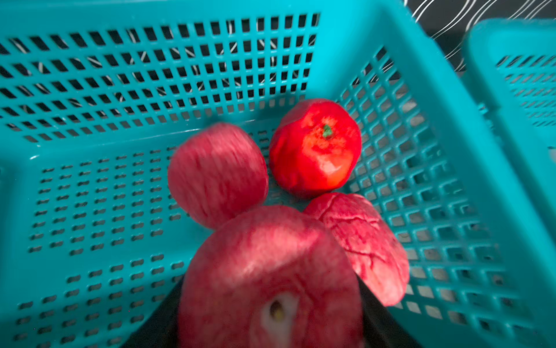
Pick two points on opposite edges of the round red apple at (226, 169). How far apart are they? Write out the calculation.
Physical size: about 6.3 cm
Endpoints: (174, 198), (260, 151)
Size in pixels = sqrt((260 - 174)^2 + (198 - 151)^2) = 98 px
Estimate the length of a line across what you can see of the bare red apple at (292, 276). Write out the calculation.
Physical size: about 5.7 cm
Endpoints: (185, 276), (356, 276)
Size in pixels = 356 - 185 = 171 px
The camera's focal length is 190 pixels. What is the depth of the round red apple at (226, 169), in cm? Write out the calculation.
Distance from the camera = focal length * physical size / size in pixels = 190 * 6.3 / 98 = 12.2 cm
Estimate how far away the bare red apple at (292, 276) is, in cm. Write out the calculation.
Distance from the camera = focal length * physical size / size in pixels = 190 * 5.7 / 171 = 6.3 cm
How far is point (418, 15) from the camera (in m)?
0.198
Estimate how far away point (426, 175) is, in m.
0.120
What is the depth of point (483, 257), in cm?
10.0
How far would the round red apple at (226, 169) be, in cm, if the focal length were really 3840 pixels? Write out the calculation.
Distance from the camera = focal length * physical size / size in pixels = 3840 * 6.3 / 98 = 246.9 cm
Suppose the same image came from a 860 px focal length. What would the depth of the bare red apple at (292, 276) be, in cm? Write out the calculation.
Distance from the camera = focal length * physical size / size in pixels = 860 * 5.7 / 171 = 28.7 cm
